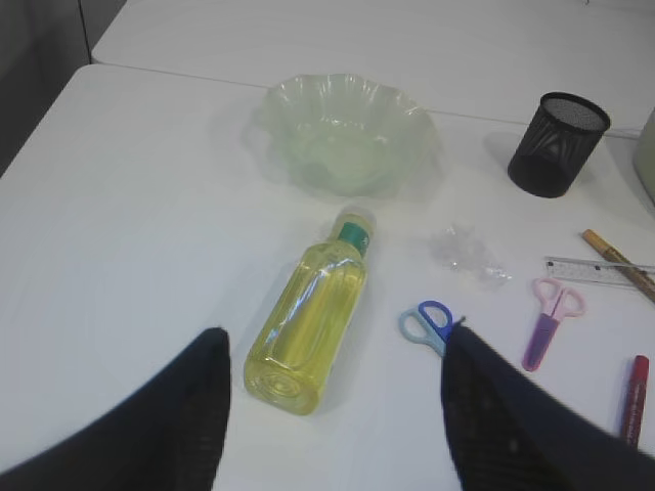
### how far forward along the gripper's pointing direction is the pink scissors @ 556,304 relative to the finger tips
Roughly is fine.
It's 34cm.

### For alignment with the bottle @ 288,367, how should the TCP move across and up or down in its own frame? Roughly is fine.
It's 3cm left and 15cm down in the gripper's frame.

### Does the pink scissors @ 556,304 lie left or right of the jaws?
The pink scissors @ 556,304? right.

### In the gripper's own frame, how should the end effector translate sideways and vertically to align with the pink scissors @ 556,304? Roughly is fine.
Move the gripper 22cm right and 18cm down.

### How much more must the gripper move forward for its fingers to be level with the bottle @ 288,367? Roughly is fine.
Still 19cm.

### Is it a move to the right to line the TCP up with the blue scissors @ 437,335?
Yes.

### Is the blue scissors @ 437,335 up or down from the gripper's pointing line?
You'd move down.

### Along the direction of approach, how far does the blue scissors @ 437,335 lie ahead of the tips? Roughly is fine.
29cm forward.

